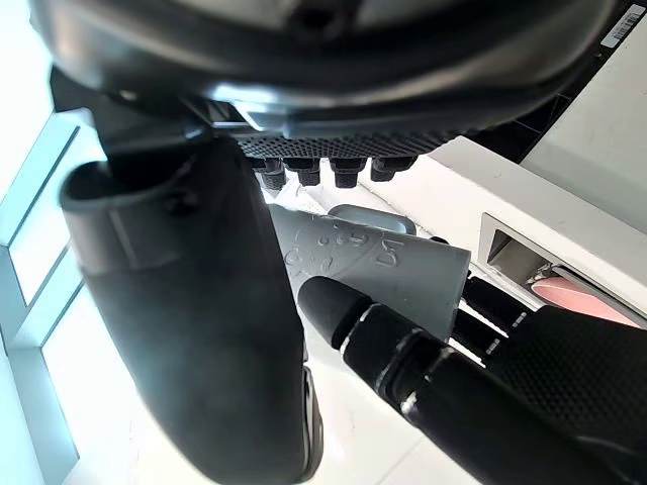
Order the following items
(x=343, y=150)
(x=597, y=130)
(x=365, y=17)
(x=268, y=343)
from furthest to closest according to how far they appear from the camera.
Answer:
1. (x=597, y=130)
2. (x=343, y=150)
3. (x=268, y=343)
4. (x=365, y=17)

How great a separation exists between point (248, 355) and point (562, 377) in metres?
0.125

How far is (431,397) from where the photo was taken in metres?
0.080

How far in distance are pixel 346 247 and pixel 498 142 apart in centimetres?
31.5

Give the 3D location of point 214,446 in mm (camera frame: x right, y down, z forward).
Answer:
(-23, 41, 63)

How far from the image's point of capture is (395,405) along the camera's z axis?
0.279ft

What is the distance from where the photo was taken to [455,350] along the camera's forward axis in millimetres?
85

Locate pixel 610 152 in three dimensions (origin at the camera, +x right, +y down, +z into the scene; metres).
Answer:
(0.290, -0.100, 0.307)

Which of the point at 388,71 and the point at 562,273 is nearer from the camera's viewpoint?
the point at 388,71

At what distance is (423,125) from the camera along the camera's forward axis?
56mm

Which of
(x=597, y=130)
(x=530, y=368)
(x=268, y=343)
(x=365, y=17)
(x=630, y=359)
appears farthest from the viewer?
(x=597, y=130)

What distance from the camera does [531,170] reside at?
337mm

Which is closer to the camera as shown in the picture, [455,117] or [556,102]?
[455,117]

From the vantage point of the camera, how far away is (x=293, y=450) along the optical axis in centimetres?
7.2

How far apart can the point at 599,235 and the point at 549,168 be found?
0.301 ft

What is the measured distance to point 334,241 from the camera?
0.144m

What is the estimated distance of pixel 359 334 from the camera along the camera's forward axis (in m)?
0.099

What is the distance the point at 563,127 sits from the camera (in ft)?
1.089

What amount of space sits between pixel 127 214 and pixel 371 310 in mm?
77

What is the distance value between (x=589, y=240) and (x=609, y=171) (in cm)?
8.4

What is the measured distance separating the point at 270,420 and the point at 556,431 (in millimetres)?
67

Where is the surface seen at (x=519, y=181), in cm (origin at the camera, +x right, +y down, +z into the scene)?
(19.9, -7.0, 31.5)
